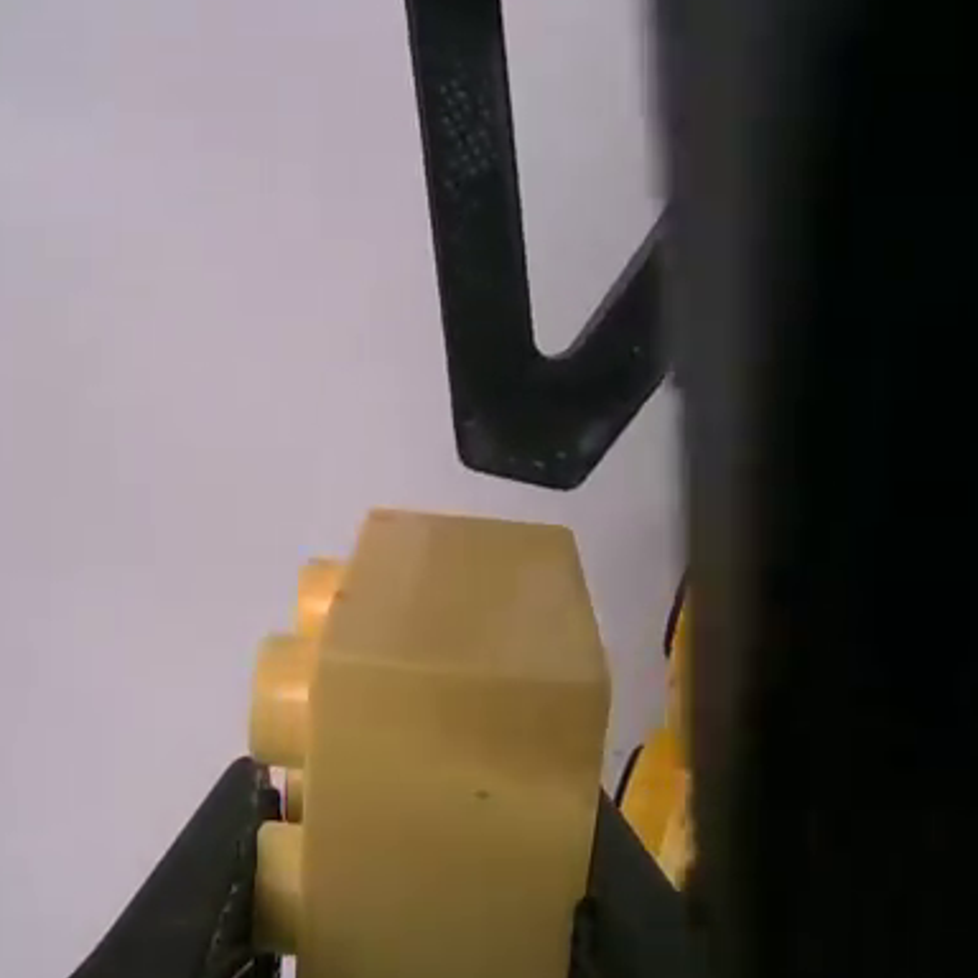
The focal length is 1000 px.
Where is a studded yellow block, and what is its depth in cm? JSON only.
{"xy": [436, 696], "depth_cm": 6.2}
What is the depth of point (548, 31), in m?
0.324
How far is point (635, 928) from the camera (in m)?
0.062
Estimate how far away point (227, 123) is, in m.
0.370
